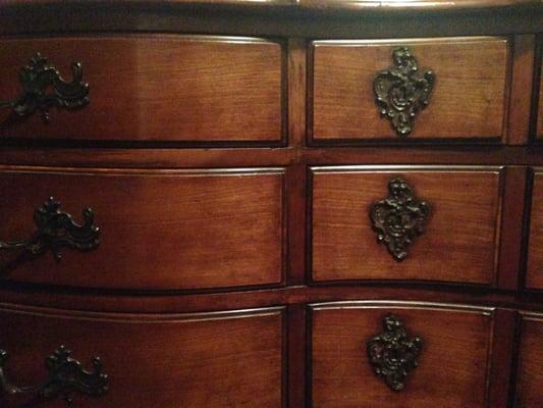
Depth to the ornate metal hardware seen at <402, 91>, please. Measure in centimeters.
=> 105.7 centimeters
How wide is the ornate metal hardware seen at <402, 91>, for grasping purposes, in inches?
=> 2.9 inches
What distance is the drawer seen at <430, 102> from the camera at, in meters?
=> 1.060 meters
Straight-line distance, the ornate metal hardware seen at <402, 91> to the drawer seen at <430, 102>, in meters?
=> 0.039 meters
